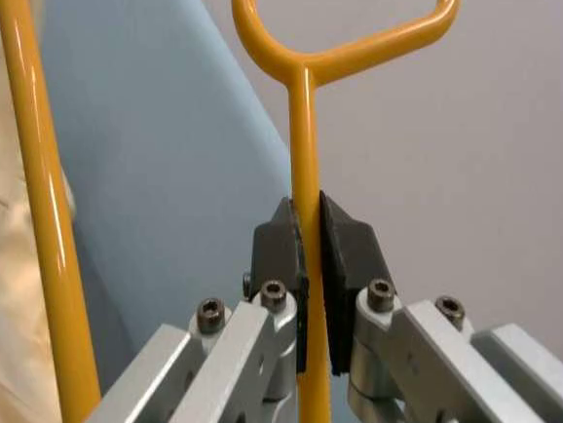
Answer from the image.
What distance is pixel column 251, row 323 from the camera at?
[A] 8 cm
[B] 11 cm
A
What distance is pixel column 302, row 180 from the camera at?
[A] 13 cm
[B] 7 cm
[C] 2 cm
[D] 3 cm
A
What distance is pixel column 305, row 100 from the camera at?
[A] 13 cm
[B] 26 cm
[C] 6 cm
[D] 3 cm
A
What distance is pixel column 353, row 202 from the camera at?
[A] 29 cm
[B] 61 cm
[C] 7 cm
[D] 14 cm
B
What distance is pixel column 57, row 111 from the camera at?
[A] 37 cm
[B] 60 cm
B
